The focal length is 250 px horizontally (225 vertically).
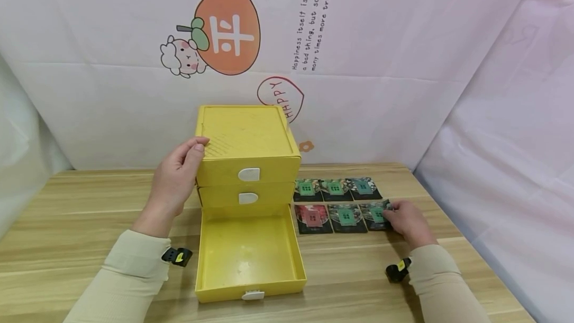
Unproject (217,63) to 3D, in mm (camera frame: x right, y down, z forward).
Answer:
(-144, -224, 523)

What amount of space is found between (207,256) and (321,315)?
0.241 metres

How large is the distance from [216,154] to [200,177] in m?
0.057

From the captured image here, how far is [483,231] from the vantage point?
0.606 m

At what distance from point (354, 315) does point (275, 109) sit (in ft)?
1.550

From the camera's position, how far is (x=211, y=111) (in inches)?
21.13

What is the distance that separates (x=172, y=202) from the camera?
354mm

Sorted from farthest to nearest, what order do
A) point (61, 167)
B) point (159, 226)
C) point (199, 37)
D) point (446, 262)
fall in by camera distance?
point (61, 167), point (199, 37), point (446, 262), point (159, 226)

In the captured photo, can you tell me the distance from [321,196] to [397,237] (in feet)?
0.679

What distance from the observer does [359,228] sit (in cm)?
59.4

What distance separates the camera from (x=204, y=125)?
1.614 ft

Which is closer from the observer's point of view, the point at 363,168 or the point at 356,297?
the point at 356,297

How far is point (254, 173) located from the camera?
0.434 meters

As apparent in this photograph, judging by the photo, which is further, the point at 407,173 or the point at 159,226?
the point at 407,173

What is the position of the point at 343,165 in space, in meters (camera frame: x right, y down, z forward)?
(0.171, 0.013, 0.777)

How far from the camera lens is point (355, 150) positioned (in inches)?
29.73

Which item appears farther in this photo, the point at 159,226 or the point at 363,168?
the point at 363,168

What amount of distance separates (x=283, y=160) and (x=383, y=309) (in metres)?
0.349

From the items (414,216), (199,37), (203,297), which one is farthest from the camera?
(414,216)

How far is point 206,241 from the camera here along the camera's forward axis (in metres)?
0.509

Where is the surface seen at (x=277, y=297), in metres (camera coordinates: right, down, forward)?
(-0.017, 0.273, 0.441)

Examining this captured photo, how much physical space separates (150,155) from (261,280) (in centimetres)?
44.3

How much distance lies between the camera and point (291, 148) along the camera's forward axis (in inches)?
17.82
